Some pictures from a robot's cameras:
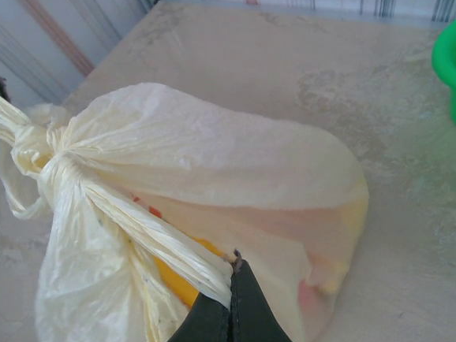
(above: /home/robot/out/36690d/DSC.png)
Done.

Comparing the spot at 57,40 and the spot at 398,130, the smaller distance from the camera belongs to the spot at 398,130.
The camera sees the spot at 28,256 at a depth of forty-six centimetres.
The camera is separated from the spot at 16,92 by sixty-four centimetres.
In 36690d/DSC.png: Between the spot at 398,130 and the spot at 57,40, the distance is sixty-eight centimetres.
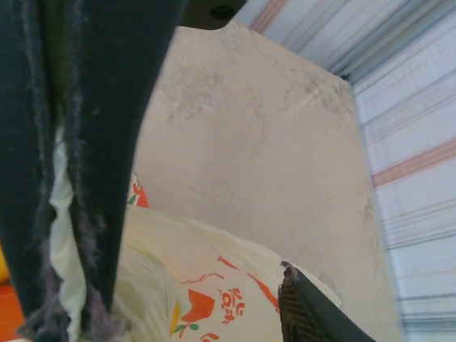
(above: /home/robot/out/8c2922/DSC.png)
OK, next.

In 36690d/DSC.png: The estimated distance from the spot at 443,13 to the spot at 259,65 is twenty-eight centimetres.
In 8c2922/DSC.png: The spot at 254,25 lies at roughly seventy centimetres from the camera.
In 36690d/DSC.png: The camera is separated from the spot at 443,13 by forty-six centimetres.
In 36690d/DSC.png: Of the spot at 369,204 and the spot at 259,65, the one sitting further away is the spot at 259,65.
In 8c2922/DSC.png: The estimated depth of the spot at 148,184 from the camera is thirty-seven centimetres.
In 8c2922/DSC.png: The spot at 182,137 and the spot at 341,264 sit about thirty-one centimetres from each other.
